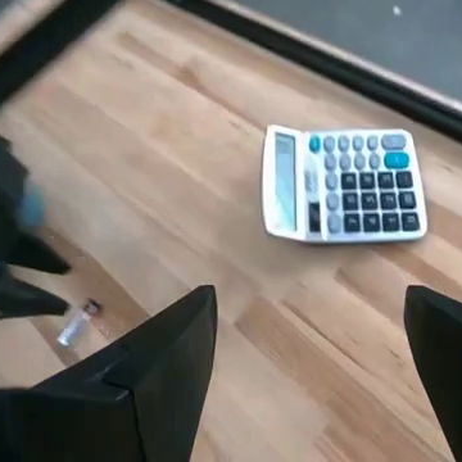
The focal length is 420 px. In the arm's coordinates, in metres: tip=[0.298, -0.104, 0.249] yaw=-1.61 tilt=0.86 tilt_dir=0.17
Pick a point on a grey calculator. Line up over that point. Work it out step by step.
Grey calculator: pixel (343, 182)
Spot straight below the gripper: (367, 397)
Gap right in the picture ≈ -0.003 m
Gap up in the picture ≈ 0.185 m
Picture right, in the arm's axes = (cos(yaw), sin(yaw)) = (cos(-1.61), sin(-1.61)) = (-0.039, -0.999)
Picture up, in the arm's axes = (-sin(yaw), cos(yaw)) = (0.999, -0.039)
Move = gap right × picture right + gap up × picture up = -0.003 × (-0.039, -0.999) + 0.185 × (0.999, -0.039) = (0.185, -0.004) m
Target = tip + move = (0.298, -0.104) + (0.185, -0.004) = (0.483, -0.108) m
Distance to move = √(0.185² + (-0.004)²) = 0.185 m
Lined up before moving (within 0.02 m)? 0.185 ≥ 0.02, so no
